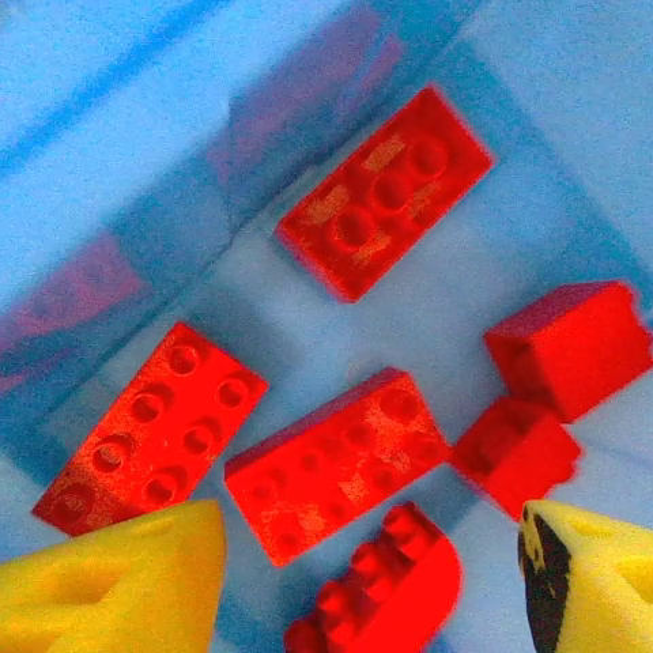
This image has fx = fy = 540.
### Does the gripper lie to the right of the glossy red studded plastic brick at 189,397 in the frame? Write 1 for yes and 0 for no.
1

### which way does the red lego at 357,225 need to move to get to the glossy red studded plastic brick at 189,397? left or right?
left

### If the robot picked up the red lego at 357,225, which way would it have to carry it in the image to reach the glossy red studded plastic brick at 189,397, down or up?
down

